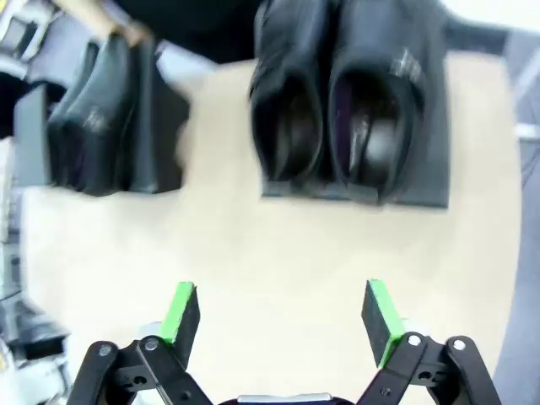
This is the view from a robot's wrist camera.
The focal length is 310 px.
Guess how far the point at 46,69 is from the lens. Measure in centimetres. About 269.6 cm
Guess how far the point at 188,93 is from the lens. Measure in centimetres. About 49.4 cm
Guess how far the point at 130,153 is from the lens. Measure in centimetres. About 43.0 cm
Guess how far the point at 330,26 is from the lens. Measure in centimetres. About 26.0 cm
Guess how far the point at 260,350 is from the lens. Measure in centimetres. About 41.2 cm
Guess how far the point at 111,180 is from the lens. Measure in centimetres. About 41.1 cm
